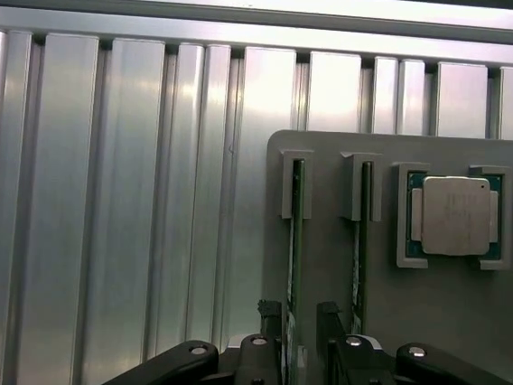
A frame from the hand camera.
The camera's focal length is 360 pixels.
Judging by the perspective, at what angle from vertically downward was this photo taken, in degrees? 2
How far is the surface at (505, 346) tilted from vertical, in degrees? 89
